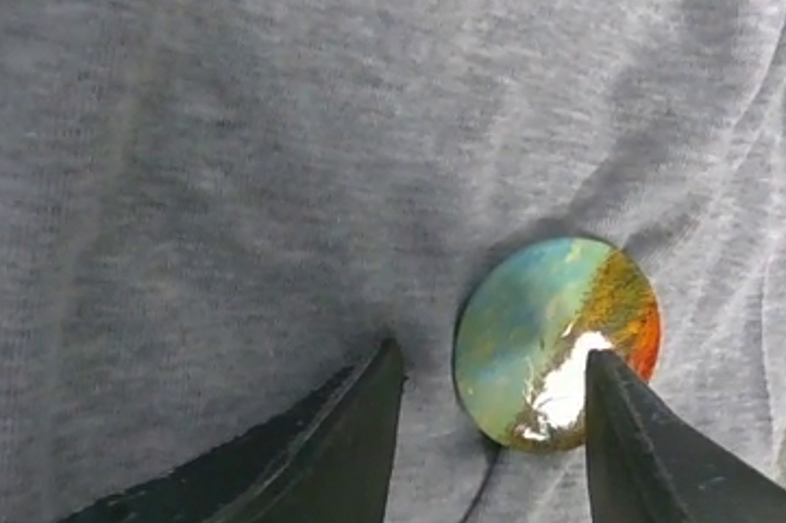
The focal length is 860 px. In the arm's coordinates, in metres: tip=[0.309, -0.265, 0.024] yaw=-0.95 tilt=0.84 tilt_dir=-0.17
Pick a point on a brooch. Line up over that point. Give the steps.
Brooch: pixel (558, 345)
Spot straight below the gripper: (458, 348)
Offset right in the image ≈ 0.018 m
Offset up in the image ≈ -0.002 m
Image right, in the arm's axes = (cos(yaw), sin(yaw)) = (cos(-0.95), sin(-0.95)) = (0.582, -0.813)
Image up, in the arm's axes = (-sin(yaw), cos(yaw)) = (0.813, 0.582)
Move = offset right · image right + offset up · image up = 0.018 · (0.582, -0.813) + (-0.002) · (0.813, 0.582) = (0.009, -0.016) m
Goal = tip + move = (0.309, -0.265) + (0.009, -0.016) = (0.318, -0.281) m
Length of the move = √(0.009² + (-0.016)²) = 0.018 m
Lined up before the move (within 0.02 m)? 0.018 < 0.02, so yes
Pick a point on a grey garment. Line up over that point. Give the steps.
Grey garment: pixel (266, 22)
Spot straight below the gripper: (458, 348)
Offset right in the image ≈ -0.031 m
Offset up in the image ≈ 0.059 m
Image right, in the arm's axes = (cos(yaw), sin(yaw)) = (cos(-0.95), sin(-0.95)) = (0.582, -0.813)
Image up, in the arm's axes = (-sin(yaw), cos(yaw)) = (0.813, 0.582)
Move = offset right · image right + offset up · image up = -0.031 · (0.582, -0.813) + 0.059 · (0.813, 0.582) = (0.030, 0.060) m
Goal = tip + move = (0.309, -0.265) + (0.030, 0.060) = (0.339, -0.205) m
Length of the move = √(0.030² + 0.060²) = 0.067 m
Lined up before the move (within 0.02 m)? 0.067 ≥ 0.02, so no
